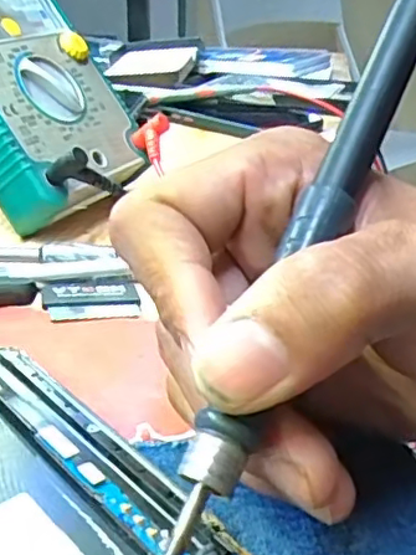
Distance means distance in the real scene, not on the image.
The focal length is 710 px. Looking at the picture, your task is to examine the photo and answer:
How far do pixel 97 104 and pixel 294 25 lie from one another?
164.4 cm

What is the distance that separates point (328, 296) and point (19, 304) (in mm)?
177

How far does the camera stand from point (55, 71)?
38.7 cm

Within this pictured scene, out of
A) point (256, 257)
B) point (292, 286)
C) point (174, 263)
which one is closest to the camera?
point (292, 286)

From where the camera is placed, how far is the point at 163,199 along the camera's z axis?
0.161 m

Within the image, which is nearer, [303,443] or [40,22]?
[303,443]

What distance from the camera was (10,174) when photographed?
343 mm

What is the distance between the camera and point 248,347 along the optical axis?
13.4cm

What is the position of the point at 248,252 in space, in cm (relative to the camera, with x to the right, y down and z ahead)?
(1.0, -0.6, 17.7)

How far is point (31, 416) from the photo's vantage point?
19.7 centimetres

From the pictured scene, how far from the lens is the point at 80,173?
0.341 meters

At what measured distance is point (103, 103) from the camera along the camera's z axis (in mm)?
405

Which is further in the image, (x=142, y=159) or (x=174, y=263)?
(x=142, y=159)

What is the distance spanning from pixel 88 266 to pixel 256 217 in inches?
6.09

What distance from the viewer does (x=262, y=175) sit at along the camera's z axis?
0.560ft

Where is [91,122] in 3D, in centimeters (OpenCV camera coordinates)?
(-6.5, -8.6, 39.1)

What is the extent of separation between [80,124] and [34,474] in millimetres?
244

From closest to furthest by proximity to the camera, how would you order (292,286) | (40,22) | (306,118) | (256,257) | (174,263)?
(292,286), (174,263), (256,257), (40,22), (306,118)

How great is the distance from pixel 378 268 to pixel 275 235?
0.140ft

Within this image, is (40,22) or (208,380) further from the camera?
(40,22)

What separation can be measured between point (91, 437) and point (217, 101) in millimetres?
474

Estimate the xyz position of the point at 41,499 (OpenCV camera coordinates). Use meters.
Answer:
(-0.041, 0.055, 0.173)

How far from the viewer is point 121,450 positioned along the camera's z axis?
187 mm
